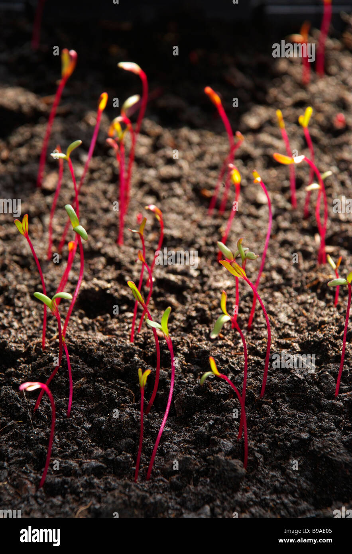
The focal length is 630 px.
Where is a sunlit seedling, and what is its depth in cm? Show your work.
Position in the image: (238, 395)
Edges: (211, 357), (245, 467)
Apparent size = sqrt((245 - 211)**2 + (467 - 357)**2) = 115 px
True size ~ 2.8 cm
Depth = focal length * true size / apparent size = 630 * 2.8 / 115 = 15.3 cm
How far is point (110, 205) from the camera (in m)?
0.23
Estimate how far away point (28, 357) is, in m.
0.18
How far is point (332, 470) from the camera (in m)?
0.16
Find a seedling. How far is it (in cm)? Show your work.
Position in the image: (139, 123)
Edges: (122, 242), (137, 65)
Apparent size = sqrt((137 - 122)**2 + (242 - 65)**2) = 178 px
True size ~ 6.3 cm
Depth = focal length * true size / apparent size = 630 * 6.3 / 178 = 22.3 cm
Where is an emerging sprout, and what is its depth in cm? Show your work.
Position in the image: (170, 345)
Edges: (148, 478), (168, 308)
Apparent size = sqrt((168 - 148)**2 + (478 - 308)**2) = 171 px
True size ~ 4.3 cm
Depth = focal length * true size / apparent size = 630 * 4.3 / 171 = 15.8 cm
